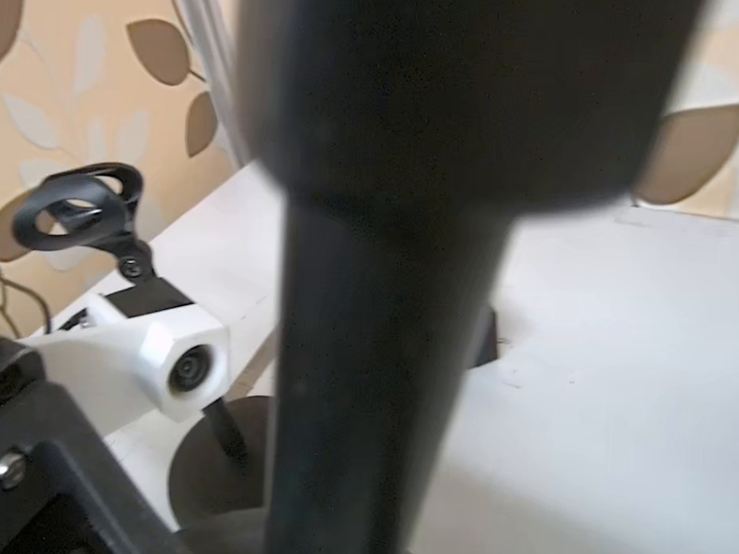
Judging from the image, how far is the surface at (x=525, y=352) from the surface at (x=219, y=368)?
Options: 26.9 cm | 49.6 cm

26.9 cm

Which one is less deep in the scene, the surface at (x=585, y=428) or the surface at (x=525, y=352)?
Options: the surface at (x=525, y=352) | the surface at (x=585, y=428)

the surface at (x=585, y=428)

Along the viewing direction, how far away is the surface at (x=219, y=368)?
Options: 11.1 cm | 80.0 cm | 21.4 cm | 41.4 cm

21.4 cm

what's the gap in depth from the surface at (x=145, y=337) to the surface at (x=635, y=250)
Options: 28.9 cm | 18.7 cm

28.9 cm

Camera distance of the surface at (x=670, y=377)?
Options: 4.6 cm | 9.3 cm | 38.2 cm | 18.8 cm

38.2 cm

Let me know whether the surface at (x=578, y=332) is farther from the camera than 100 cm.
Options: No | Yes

No

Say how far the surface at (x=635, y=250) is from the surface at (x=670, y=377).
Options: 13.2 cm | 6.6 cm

13.2 cm

